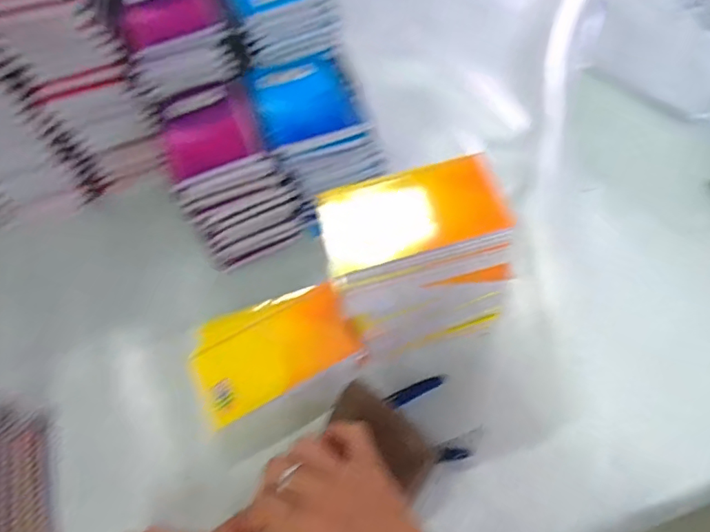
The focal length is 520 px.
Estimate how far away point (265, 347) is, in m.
0.446
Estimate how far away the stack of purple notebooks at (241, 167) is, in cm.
54.5
